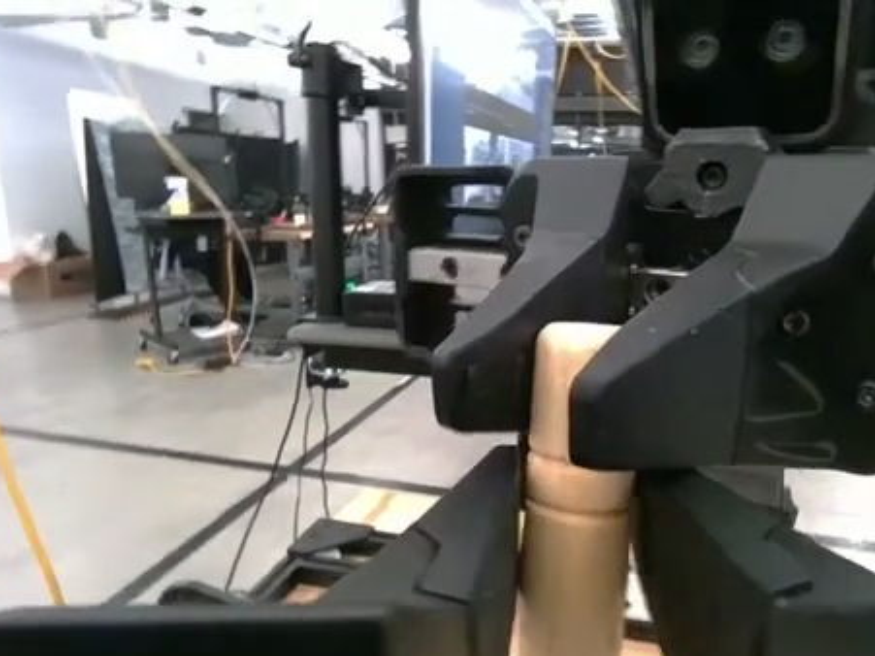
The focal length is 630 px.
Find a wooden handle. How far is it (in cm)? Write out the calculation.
Location: (575, 534)
Endpoints: (526, 509), (626, 515)
Span in pixels = sqrt((626 - 526)**2 + (515 - 509)**2) = 100 px
True span ~ 1.5 cm
Distance from the camera = focal length * true span / span in pixels = 630 * 1.5 / 100 = 9.4 cm
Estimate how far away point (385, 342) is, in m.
0.868
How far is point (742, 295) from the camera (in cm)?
9.1
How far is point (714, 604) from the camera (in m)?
0.070
